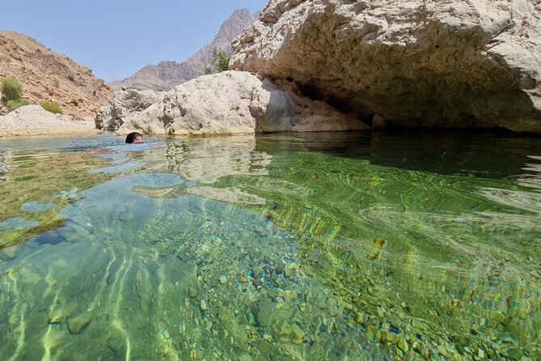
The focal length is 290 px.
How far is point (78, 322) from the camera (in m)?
1.061
